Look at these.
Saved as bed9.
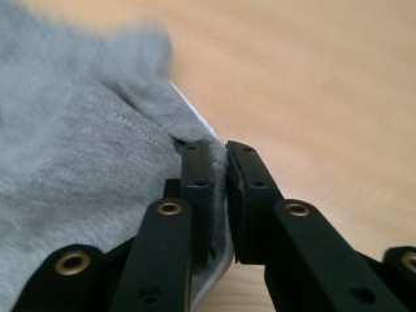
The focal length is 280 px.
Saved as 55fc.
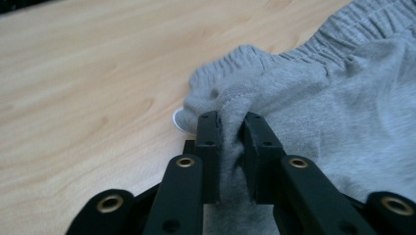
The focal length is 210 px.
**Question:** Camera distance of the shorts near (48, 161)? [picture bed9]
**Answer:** 10.7 centimeters

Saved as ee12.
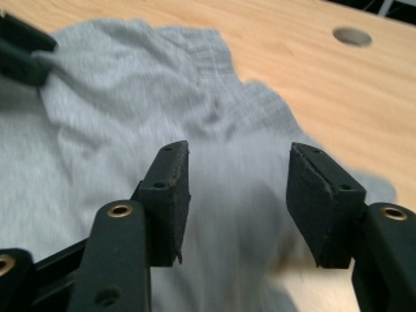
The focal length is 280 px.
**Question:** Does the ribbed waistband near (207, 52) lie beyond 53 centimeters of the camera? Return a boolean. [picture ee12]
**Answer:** false

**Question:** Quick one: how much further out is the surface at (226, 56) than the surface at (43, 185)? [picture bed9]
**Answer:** 8.9 centimeters

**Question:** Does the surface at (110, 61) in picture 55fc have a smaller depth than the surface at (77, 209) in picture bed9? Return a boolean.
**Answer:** false

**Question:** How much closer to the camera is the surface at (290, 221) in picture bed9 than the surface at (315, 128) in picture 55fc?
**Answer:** 7.8 centimeters

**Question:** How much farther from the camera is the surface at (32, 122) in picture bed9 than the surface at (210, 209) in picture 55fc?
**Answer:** 2.1 centimeters

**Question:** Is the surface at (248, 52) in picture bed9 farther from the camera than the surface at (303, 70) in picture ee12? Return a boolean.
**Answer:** false

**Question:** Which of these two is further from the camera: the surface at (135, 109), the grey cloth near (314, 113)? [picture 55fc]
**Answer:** the surface at (135, 109)

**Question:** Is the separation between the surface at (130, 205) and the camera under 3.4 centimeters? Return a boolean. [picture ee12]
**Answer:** false

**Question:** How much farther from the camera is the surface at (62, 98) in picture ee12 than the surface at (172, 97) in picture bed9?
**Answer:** 8.3 centimeters

